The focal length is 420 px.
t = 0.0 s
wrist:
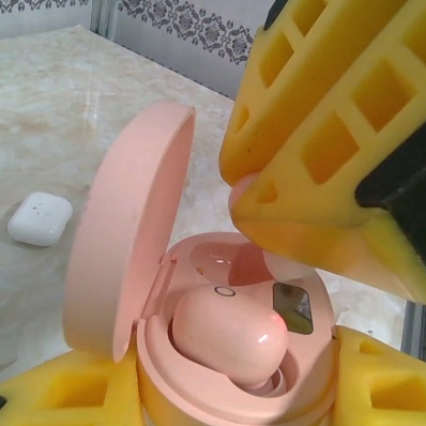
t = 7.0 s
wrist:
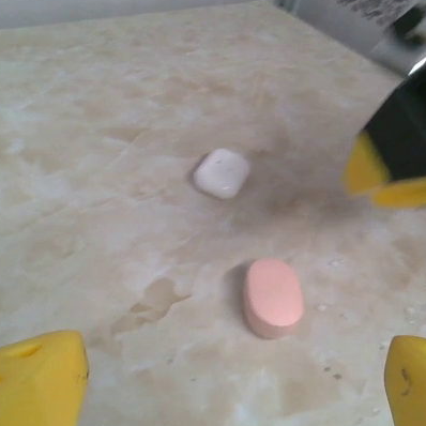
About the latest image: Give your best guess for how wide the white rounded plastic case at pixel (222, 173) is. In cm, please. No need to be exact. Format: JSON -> {"answer_cm": 5}
